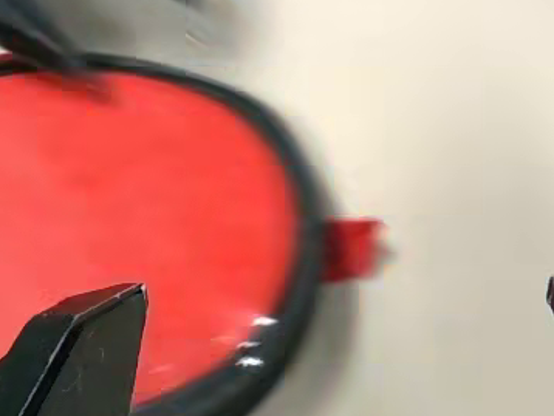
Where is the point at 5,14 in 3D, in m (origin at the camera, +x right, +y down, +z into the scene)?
(-0.102, -0.073, 0.237)

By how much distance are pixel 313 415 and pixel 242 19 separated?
0.185 m

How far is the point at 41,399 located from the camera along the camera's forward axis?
0.211 feet

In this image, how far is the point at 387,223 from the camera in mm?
229

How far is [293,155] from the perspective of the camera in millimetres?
240

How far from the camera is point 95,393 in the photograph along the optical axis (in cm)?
7.8

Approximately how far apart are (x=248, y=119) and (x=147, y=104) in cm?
4.0

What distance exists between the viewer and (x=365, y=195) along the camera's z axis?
236 mm

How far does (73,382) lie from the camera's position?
0.233ft

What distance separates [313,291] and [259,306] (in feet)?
0.063

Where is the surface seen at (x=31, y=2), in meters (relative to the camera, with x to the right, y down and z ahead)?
(-0.093, -0.078, 0.239)

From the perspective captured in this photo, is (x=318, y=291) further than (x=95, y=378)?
Yes

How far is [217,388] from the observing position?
0.605 ft

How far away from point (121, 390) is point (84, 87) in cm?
18.4

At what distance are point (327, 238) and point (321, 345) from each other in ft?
0.133

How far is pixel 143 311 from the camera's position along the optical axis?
0.333 ft

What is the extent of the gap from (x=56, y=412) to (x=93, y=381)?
1.1 centimetres

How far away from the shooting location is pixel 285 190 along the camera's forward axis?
229 mm

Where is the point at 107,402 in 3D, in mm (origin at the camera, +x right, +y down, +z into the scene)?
(-23, 26, 82)
